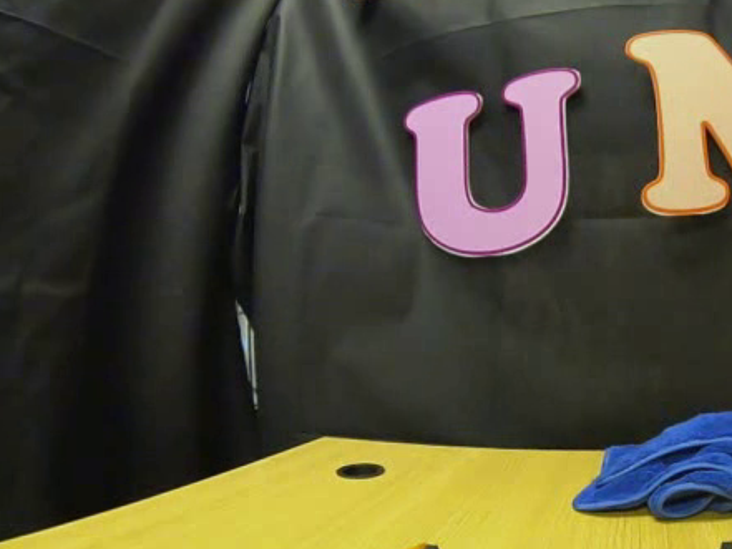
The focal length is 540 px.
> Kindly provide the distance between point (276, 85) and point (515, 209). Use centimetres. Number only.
61
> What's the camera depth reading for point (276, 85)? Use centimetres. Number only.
107
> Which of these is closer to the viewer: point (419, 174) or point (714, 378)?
point (714, 378)
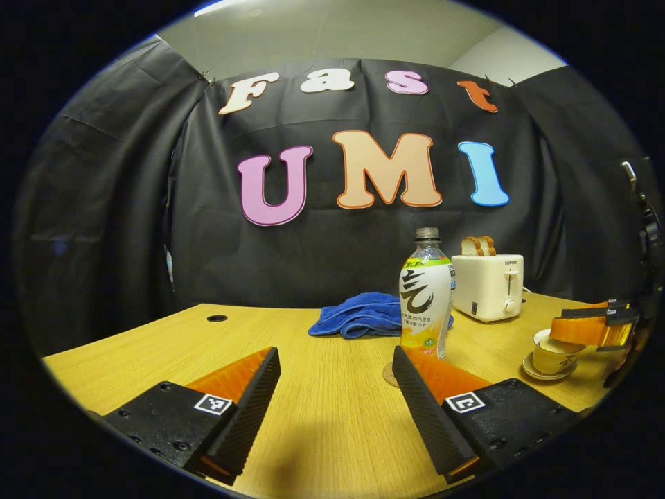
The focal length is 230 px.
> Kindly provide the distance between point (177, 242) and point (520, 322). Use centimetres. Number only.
122
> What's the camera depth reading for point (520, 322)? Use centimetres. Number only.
36
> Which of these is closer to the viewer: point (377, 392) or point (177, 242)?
point (377, 392)
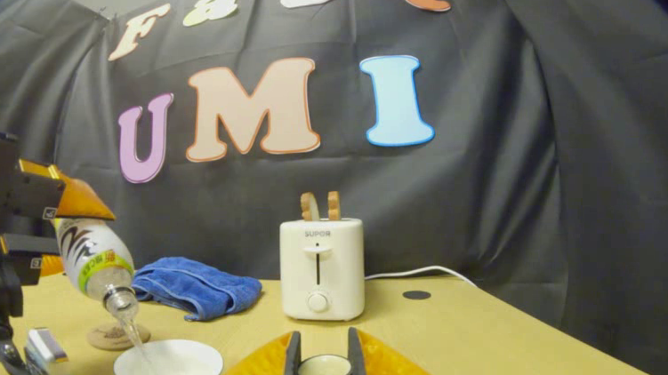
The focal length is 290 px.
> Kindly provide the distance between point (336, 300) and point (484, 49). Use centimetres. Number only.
92
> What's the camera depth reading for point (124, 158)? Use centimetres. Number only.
83
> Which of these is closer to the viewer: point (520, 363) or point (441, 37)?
point (520, 363)
